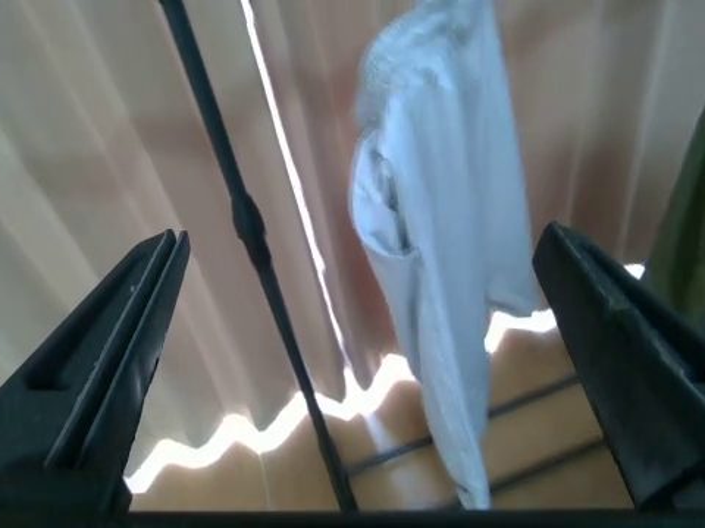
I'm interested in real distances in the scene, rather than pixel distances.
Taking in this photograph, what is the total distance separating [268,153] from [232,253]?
19.3 centimetres

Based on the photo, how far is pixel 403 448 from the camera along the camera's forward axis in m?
1.119

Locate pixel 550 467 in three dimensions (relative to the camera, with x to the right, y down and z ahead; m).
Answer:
(0.427, 0.443, 1.063)

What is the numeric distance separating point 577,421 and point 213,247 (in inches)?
35.86

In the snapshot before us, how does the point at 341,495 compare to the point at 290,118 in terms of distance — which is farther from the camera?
the point at 341,495

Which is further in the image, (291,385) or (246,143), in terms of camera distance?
(291,385)

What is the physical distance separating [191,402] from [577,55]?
102.4 cm

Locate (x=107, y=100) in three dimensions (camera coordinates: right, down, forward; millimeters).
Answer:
(-336, -225, 633)

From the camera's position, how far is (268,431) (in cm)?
117.3

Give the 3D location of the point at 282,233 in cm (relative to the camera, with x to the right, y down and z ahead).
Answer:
(-12.9, -5.5, 85.9)

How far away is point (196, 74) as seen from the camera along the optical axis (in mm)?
426

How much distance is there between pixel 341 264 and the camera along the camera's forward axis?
0.946 meters

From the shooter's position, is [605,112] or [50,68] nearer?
[50,68]

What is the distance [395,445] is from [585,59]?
889mm

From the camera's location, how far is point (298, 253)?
0.896m

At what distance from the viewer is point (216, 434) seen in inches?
44.31

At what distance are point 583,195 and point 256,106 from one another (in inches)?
28.87

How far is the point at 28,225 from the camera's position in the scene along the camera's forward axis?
2.263 feet

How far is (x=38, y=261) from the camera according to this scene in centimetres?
72.8

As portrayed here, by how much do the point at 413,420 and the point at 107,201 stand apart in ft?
2.773

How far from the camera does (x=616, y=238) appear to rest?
1.190 m
